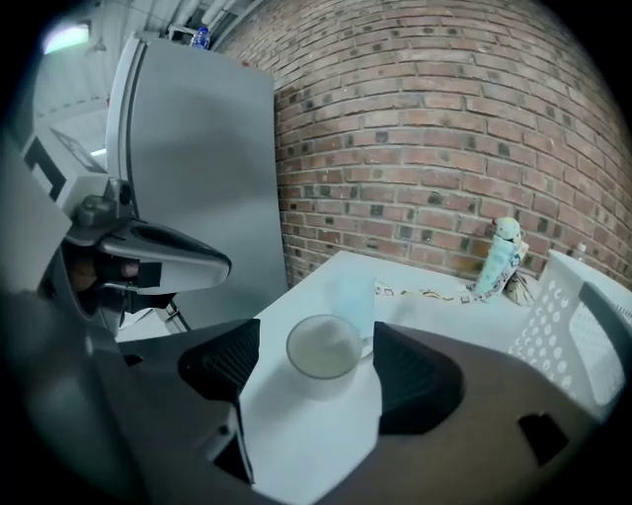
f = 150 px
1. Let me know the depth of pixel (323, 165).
From where the picture was taken, pixel (323, 165) is about 51.0 centimeters away.
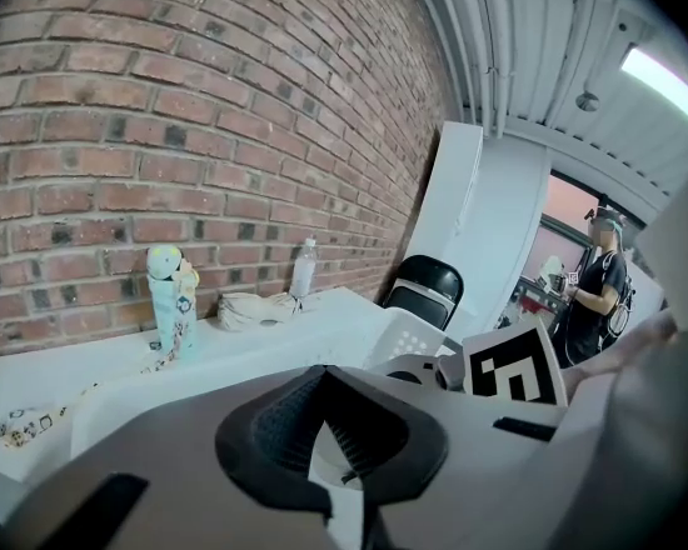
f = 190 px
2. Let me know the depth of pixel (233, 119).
From where the picture was taken, pixel (233, 119) is about 27.4 centimeters away.
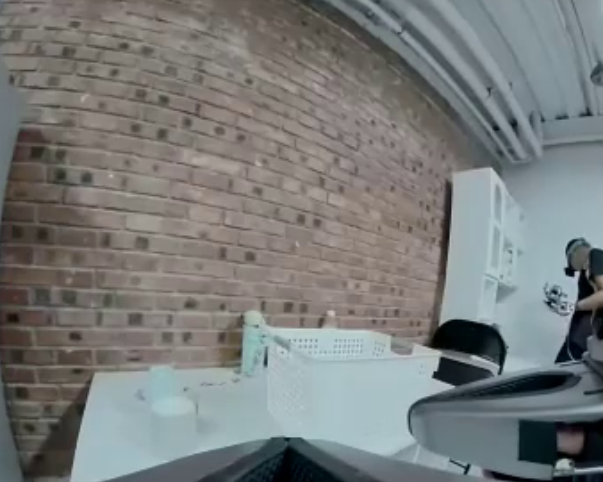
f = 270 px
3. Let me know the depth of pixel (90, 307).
From where the picture was taken, pixel (90, 307) is about 63.8 centimeters away.
